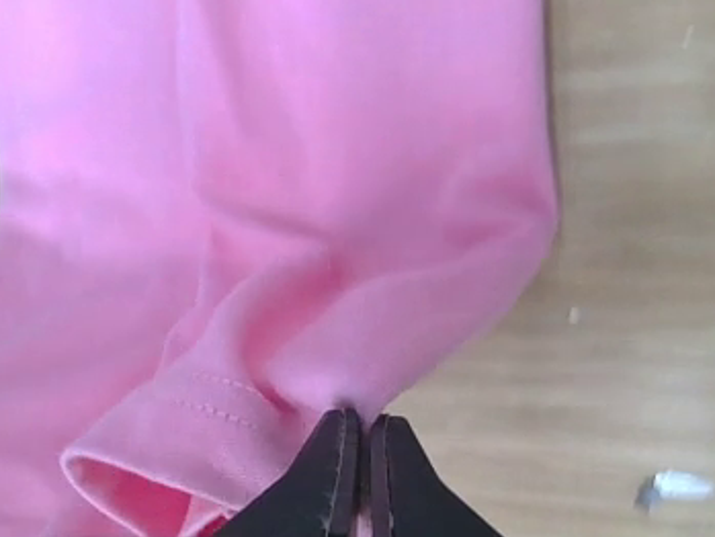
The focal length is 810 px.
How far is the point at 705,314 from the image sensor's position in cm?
22.6

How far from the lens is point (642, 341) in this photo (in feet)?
0.769

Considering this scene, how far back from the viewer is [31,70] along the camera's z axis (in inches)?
12.03

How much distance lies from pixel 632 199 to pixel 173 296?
6.05 inches

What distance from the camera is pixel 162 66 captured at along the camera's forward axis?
281mm

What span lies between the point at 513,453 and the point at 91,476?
136 millimetres

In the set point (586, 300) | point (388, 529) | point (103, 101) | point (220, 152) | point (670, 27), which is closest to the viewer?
point (388, 529)

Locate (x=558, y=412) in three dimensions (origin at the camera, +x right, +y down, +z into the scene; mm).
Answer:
(63, 46, 249)

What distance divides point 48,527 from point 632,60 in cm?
20.1

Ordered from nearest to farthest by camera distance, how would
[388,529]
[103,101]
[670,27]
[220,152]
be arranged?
[388,529], [670,27], [220,152], [103,101]

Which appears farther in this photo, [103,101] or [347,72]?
[103,101]

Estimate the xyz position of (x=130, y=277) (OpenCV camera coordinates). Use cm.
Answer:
(-8.1, 0.4, 29.0)

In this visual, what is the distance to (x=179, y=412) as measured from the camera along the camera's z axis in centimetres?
17.1

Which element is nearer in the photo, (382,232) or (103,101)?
(382,232)

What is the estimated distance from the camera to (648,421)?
9.34 inches

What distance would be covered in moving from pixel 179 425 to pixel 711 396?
0.503 feet

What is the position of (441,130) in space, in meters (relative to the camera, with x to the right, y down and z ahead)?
(0.025, -0.041, 0.242)

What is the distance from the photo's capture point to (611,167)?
0.231 meters

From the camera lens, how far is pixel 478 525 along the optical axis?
9.0 cm

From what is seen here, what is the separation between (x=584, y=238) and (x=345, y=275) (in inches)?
2.90

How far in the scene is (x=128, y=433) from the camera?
171mm

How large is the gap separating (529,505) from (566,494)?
0.043 ft
